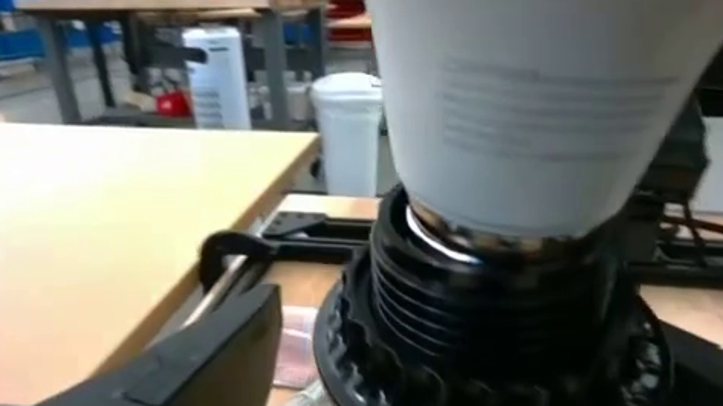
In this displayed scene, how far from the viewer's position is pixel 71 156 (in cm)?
84.9

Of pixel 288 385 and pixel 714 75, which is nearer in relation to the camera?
pixel 714 75

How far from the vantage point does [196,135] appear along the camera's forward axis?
958mm

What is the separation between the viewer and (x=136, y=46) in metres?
3.034

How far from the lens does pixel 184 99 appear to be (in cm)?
267.1

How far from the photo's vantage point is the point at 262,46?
2398 mm

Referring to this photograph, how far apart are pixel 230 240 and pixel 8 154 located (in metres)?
0.609

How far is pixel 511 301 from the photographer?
66 millimetres

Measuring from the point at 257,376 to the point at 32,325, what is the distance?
0.429 metres

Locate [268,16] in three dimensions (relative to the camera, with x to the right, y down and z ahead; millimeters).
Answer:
(-396, -797, 2146)

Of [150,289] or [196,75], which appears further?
[196,75]

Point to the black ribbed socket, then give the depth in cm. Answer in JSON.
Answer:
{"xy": [489, 341], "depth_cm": 6.8}

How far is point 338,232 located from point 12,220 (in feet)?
1.348

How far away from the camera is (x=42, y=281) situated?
19.18 inches

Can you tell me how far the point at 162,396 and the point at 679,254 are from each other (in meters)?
0.545

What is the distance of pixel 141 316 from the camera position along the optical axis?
0.431m

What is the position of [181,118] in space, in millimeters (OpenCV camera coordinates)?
(-940, -441, 2623)

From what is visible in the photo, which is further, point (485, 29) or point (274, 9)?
point (274, 9)
